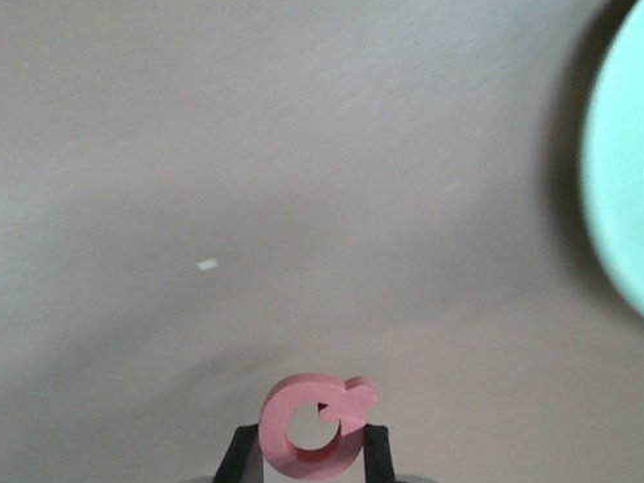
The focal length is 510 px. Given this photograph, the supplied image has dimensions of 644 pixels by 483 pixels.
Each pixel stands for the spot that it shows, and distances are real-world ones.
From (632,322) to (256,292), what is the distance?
19.8 centimetres

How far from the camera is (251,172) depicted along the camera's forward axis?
0.756 ft

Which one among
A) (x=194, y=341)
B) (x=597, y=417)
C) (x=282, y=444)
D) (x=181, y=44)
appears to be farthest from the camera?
(x=597, y=417)

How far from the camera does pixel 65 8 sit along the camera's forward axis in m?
0.213

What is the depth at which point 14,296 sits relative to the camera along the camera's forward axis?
233 mm

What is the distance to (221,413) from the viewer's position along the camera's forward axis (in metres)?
0.251

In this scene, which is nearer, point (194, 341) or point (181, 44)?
point (181, 44)

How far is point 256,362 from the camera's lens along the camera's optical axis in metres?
0.247

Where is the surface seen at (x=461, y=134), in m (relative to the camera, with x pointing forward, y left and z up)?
(0.233, -0.065, 0.049)

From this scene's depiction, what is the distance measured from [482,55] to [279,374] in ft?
0.584

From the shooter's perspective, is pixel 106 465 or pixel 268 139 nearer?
pixel 268 139

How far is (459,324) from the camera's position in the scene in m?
0.251

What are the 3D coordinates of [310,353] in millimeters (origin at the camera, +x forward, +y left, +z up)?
(249, 6, -56)

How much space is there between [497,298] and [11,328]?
23.3 centimetres

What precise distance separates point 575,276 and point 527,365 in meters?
0.052

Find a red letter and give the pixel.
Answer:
(316, 427)

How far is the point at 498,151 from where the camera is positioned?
236 mm

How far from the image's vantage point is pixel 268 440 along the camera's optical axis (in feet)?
0.485
